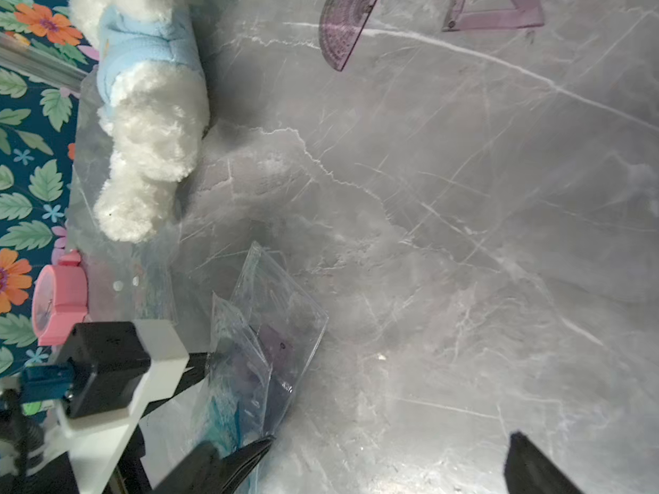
the ruler seen at <509, 19> along-axis offset from the fingertips	20 centimetres
the ruler seen at <509, 19> vertical misalignment, end effector frame	up 11 centimetres
L/R offset from the fingertips to the ruler seen at <509, 19>	right 10 centimetres
